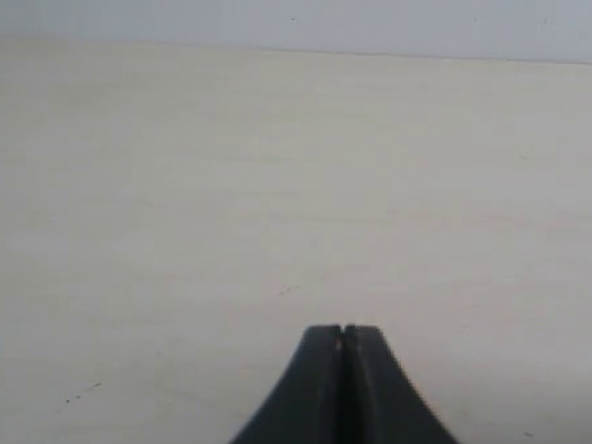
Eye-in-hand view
I'm wondering how far the spot at pixel [458, 379] is from the spot at pixel [480, 97]. Give it in inches. Digits only. 12.3
Say which is nearer to the lens: the spot at pixel [458, 379] or the spot at pixel [480, 97]. spot at pixel [458, 379]
What's the distance from my viewpoint to the spot at pixel [488, 268]? Give it in inches. Digits only. 15.4
What's the distance to the spot at pixel [229, 358] from the camera position? Give it in inches. Digits only. 13.5
How far into the scene is the spot at pixel [196, 69], counting from the camera? Give it in inches. Digits only. 24.1
How far is the spot at pixel [244, 48] from me, looking through this camera? Give it in inches. Digits only. 25.3
Please report the distance between the lens and the spot at pixel [517, 294]. Give it in inches. Digits only. 14.7
